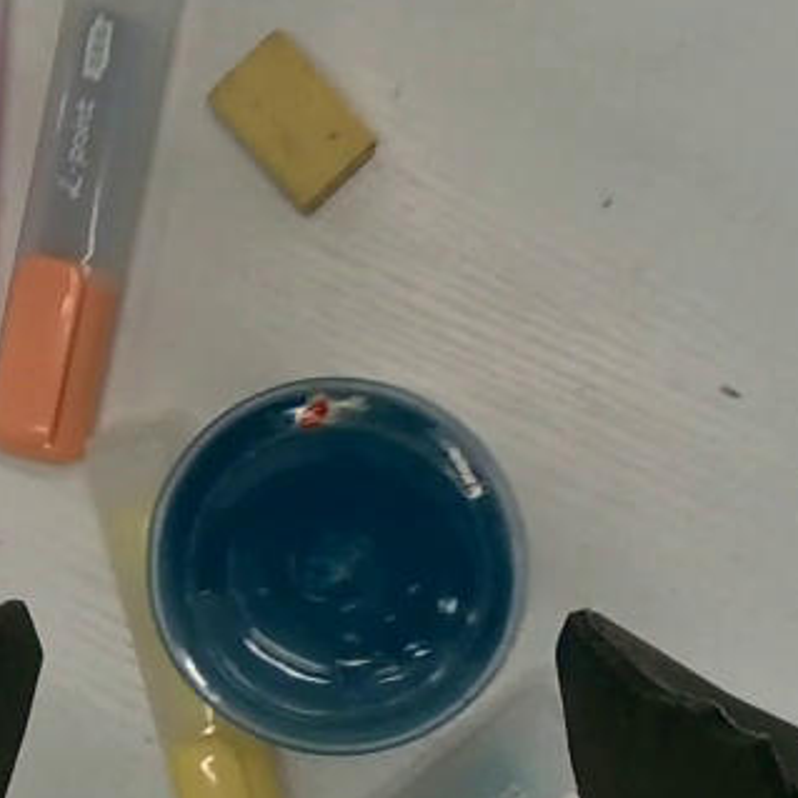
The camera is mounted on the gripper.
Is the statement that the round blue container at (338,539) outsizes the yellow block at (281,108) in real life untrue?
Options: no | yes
no

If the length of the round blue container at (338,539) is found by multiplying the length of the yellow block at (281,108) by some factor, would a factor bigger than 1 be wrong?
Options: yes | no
no

